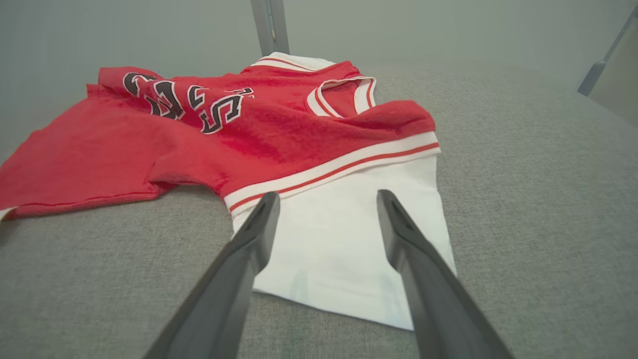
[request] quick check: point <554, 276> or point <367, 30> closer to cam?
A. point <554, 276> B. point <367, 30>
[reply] A
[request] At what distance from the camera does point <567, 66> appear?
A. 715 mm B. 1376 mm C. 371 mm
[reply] A
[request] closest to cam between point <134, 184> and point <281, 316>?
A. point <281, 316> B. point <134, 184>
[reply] A
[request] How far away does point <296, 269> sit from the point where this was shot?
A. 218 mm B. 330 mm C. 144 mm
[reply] C
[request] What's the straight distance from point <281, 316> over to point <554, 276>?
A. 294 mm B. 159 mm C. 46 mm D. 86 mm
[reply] B
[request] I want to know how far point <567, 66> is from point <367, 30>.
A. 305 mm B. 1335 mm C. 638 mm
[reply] C
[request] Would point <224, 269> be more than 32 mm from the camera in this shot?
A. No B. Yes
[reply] B
